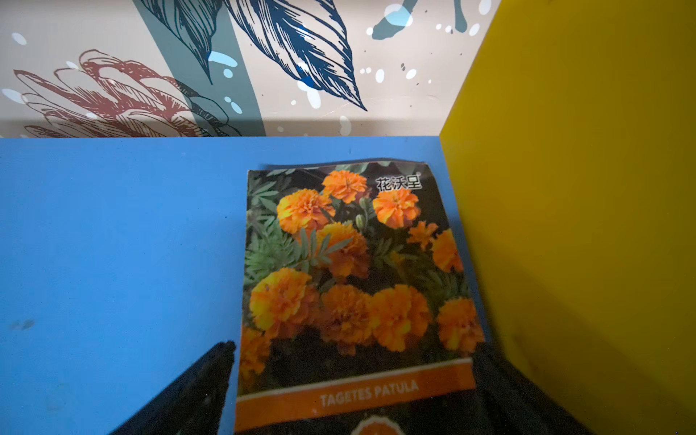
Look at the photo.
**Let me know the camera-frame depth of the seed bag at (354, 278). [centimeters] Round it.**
approximately 12 cm

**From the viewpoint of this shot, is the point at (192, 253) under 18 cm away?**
yes

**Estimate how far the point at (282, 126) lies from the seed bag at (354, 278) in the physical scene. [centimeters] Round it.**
approximately 28 cm

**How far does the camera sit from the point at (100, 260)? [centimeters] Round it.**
approximately 12 cm

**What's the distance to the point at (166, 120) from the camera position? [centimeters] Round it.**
approximately 33 cm

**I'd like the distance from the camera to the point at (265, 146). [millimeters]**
approximately 159 mm

